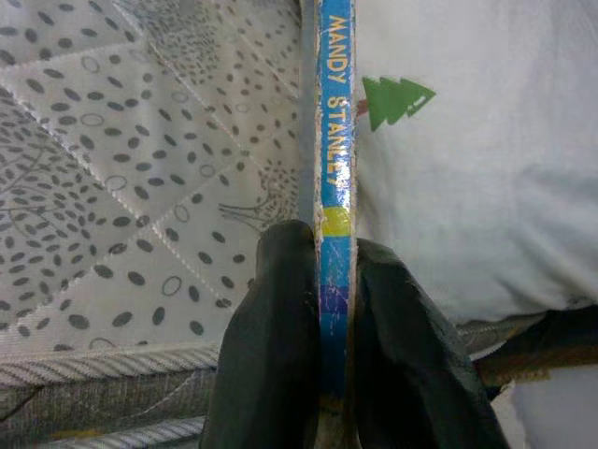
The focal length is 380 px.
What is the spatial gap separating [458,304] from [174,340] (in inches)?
7.03

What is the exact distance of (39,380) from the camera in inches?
5.80

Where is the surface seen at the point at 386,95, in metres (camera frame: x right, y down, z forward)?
(0.057, -0.085, 0.254)

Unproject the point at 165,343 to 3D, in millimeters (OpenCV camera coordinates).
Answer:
(-64, 57, 179)

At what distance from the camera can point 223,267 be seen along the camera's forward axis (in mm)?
212

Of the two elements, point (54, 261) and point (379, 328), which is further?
point (54, 261)

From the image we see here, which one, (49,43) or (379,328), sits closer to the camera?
(379,328)

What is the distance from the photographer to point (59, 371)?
0.151 m

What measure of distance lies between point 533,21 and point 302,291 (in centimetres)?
29.5

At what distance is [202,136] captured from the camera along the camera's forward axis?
240mm

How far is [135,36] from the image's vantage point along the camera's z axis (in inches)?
9.47

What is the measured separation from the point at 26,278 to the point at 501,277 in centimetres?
25.4

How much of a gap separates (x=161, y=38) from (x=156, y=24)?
1.2 centimetres

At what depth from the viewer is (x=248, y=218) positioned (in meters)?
0.236

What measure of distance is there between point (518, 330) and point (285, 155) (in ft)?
0.759

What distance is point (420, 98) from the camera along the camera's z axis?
9.63 inches

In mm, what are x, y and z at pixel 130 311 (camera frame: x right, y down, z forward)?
(-79, 41, 175)

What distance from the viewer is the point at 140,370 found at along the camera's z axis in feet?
0.556

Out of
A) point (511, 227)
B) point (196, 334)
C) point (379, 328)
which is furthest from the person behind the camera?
point (511, 227)

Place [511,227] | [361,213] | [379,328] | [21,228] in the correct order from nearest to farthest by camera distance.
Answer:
[379,328] → [21,228] → [511,227] → [361,213]

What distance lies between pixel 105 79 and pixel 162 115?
0.115 feet

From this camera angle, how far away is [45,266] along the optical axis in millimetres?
162

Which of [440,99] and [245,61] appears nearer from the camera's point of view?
[440,99]
